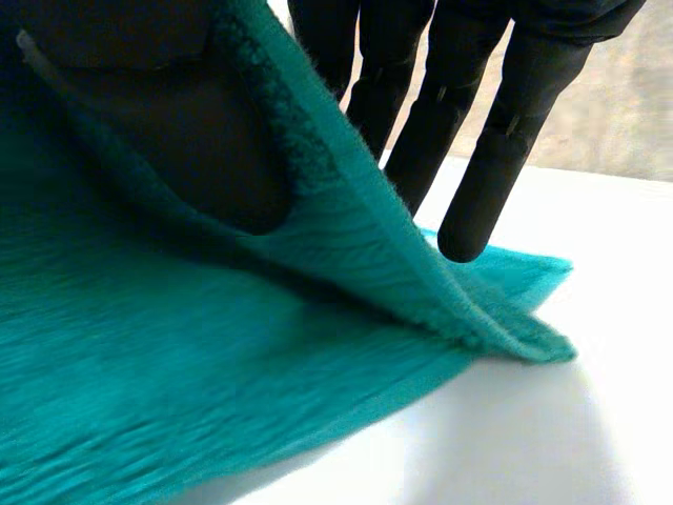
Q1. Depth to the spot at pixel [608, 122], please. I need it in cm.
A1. Around 49.0 centimeters.

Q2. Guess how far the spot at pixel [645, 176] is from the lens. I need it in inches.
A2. Around 18.8 inches.

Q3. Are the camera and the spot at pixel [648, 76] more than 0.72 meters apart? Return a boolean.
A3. False

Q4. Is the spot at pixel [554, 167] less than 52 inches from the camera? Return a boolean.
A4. True

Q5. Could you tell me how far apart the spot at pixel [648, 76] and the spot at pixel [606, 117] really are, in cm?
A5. Around 5.4 centimeters.

